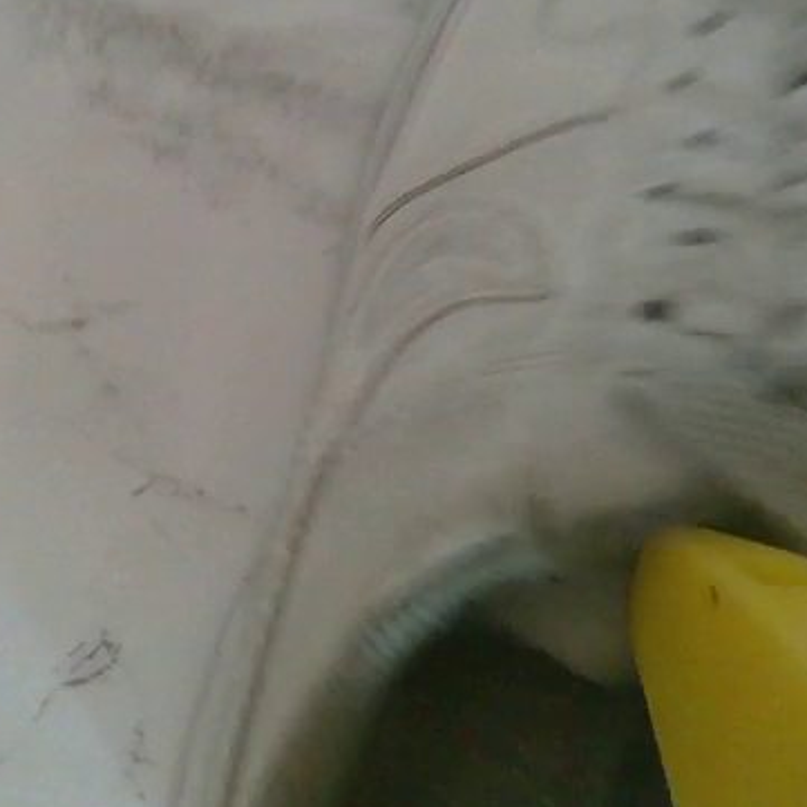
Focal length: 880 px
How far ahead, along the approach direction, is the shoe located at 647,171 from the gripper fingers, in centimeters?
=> Looks like 4.9 centimeters.
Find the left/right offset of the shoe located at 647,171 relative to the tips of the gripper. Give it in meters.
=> Estimate: 0.050 meters right.
